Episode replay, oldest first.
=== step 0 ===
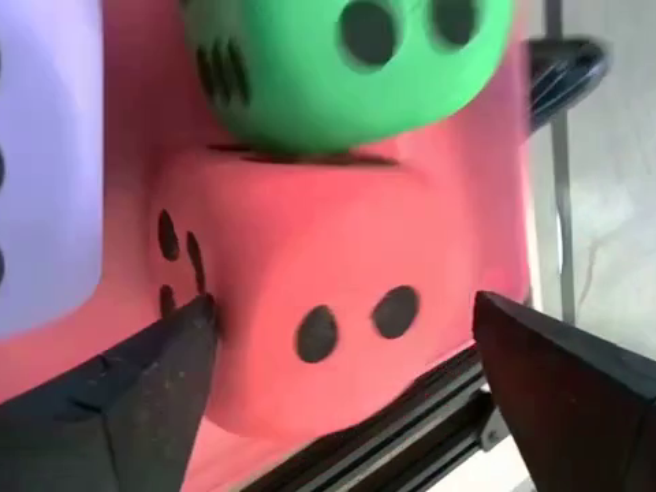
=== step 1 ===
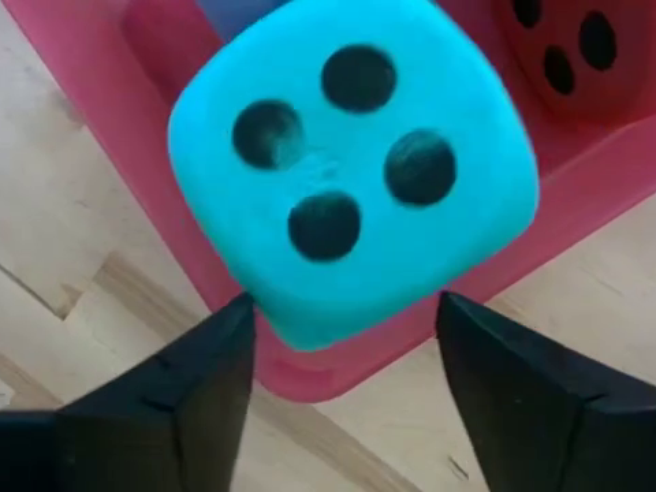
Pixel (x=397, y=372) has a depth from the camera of 195 millimeters.
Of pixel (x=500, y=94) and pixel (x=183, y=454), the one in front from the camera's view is pixel (x=183, y=454).
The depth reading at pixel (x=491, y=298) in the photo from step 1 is 184 millimeters.
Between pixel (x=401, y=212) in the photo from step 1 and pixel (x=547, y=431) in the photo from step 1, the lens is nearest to pixel (x=547, y=431) in the photo from step 1.
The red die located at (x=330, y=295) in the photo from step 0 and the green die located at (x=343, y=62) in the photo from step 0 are 56 millimeters apart.
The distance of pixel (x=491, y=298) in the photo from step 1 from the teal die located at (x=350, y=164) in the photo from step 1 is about 110 millimeters.
